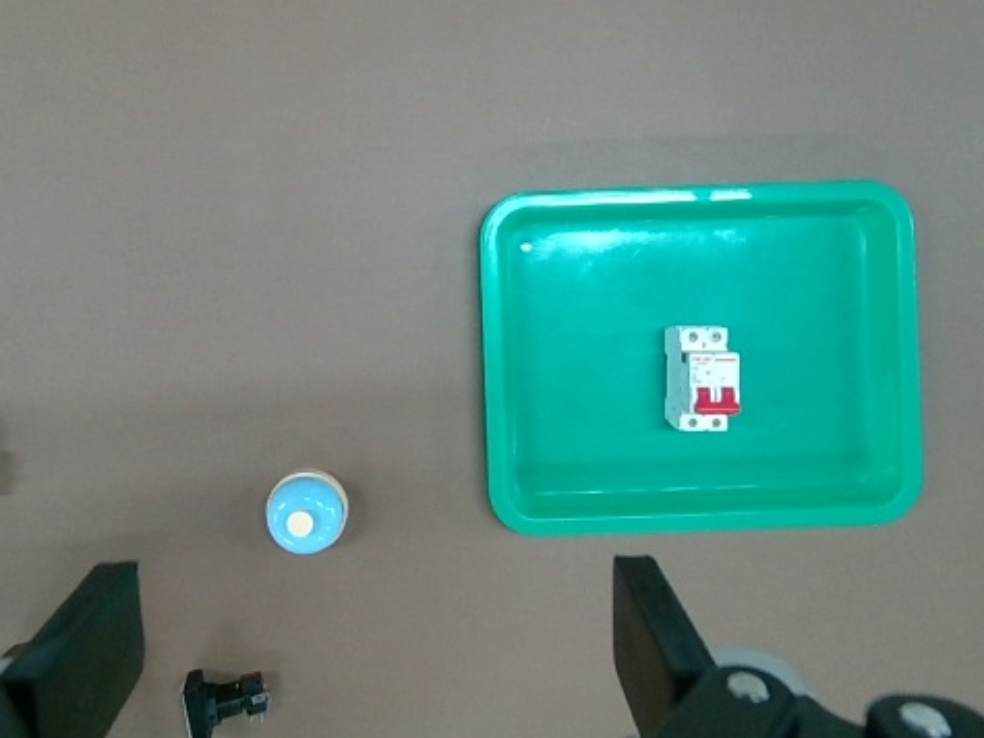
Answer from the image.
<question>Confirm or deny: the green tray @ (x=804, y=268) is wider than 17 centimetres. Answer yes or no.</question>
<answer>Yes.</answer>
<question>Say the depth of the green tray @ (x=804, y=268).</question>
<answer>Approximately 0.639 metres.</answer>
